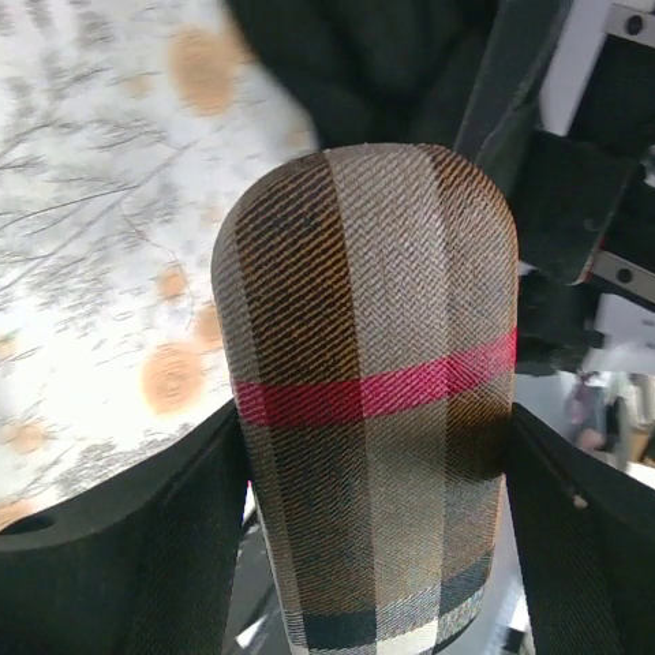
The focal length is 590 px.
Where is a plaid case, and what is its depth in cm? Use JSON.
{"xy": [367, 279], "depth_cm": 10.0}
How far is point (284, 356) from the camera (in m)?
0.10
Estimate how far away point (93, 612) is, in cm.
6.3
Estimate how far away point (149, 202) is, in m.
0.30
